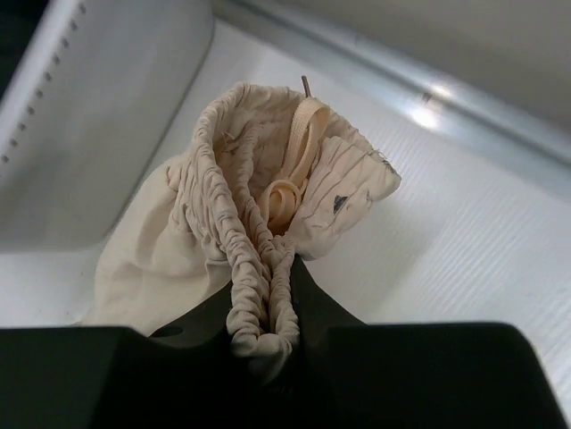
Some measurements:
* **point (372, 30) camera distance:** 28.5 centimeters
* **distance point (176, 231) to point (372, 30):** 24.4 centimeters
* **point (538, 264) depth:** 23.0 centimeters
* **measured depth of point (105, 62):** 23.4 centimeters
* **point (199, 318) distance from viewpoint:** 8.4 centimeters
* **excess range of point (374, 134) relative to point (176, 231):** 14.0 centimeters
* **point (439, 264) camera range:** 24.9 centimeters
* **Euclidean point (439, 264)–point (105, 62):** 26.9 centimeters
